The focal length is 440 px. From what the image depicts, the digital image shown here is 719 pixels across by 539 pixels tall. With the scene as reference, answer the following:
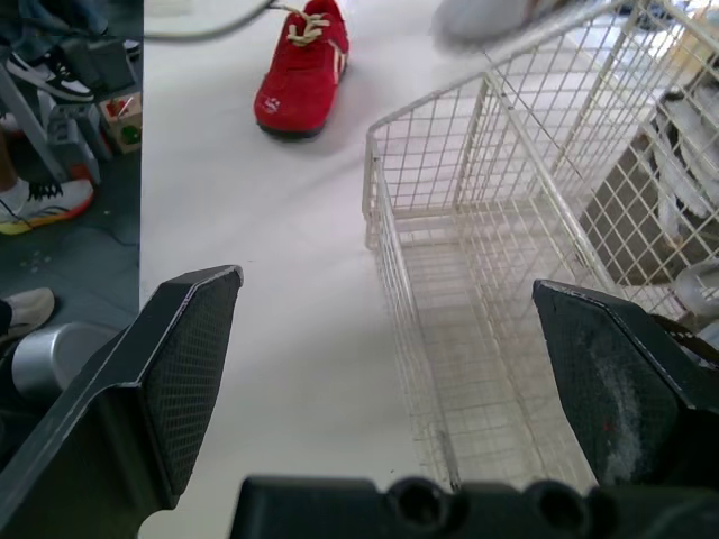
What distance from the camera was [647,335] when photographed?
68 millimetres

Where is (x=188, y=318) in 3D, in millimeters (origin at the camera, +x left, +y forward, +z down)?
(28, 71, 7)

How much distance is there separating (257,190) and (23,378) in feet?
0.83

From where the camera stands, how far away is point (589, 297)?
80 mm

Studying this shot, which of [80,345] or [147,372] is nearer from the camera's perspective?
[147,372]

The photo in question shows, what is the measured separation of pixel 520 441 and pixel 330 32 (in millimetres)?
392

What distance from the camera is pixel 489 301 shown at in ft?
0.97

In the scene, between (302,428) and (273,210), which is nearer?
(302,428)

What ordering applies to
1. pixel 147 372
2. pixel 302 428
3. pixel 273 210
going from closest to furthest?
pixel 147 372
pixel 302 428
pixel 273 210

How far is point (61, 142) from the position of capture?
1235mm

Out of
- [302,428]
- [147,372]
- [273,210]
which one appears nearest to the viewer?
[147,372]

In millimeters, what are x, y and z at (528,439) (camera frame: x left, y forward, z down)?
(-94, 242, 93)

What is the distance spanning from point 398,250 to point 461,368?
0.303 ft

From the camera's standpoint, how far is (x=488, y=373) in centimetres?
26.7

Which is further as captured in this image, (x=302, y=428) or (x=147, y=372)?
(x=302, y=428)

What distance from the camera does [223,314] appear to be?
0.09 metres

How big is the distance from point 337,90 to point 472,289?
0.862 ft

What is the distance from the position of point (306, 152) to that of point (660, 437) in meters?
0.37

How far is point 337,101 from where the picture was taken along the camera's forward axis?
1.422 feet

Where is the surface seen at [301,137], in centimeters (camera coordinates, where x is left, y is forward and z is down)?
(5.4, 40.3, -12.4)

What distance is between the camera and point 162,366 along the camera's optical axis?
63 mm

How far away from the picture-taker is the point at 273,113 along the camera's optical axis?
379 mm

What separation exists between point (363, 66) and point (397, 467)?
401 millimetres
